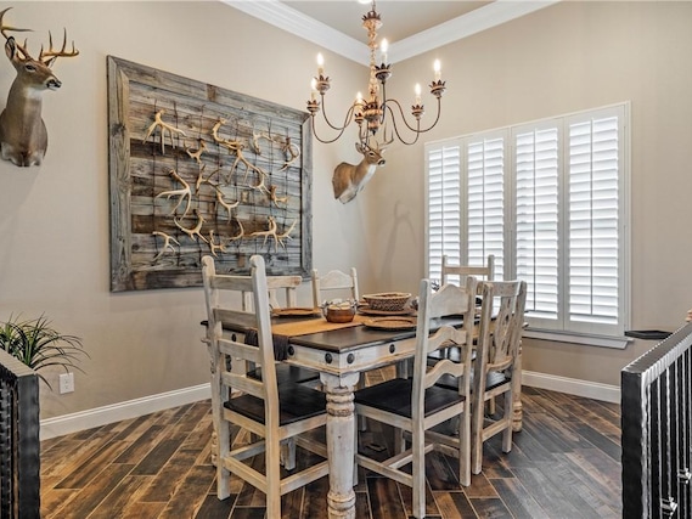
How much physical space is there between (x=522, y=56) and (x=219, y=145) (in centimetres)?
271

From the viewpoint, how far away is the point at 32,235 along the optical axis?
279cm

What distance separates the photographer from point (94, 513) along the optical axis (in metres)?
2.06

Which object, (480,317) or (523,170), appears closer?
(480,317)

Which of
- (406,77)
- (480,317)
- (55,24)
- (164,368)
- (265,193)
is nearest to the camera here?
(480,317)

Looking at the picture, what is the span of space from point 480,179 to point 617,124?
1130mm

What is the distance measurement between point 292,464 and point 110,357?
60.5 inches

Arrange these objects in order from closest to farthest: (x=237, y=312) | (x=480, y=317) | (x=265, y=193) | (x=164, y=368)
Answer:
(x=237, y=312)
(x=480, y=317)
(x=164, y=368)
(x=265, y=193)

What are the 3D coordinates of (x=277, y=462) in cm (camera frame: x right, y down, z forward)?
(-28, 84, 191)

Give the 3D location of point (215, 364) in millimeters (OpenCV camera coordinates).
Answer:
(-615, 493, 2174)

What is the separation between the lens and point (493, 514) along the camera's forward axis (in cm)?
208

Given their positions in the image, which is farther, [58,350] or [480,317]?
[58,350]

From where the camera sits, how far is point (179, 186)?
3462 mm

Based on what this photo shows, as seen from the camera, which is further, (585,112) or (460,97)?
(460,97)

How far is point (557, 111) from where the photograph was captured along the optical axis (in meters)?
3.85

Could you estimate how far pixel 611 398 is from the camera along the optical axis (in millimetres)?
3595

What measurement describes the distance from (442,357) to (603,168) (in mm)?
1940

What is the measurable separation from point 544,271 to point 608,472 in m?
1.75

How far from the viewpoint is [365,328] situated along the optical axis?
7.48 ft

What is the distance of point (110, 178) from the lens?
311cm

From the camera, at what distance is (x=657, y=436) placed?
1.10 meters

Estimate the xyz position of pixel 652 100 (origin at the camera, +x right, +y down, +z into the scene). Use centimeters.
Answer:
(222, -116, 341)

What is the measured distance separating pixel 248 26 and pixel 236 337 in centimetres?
289
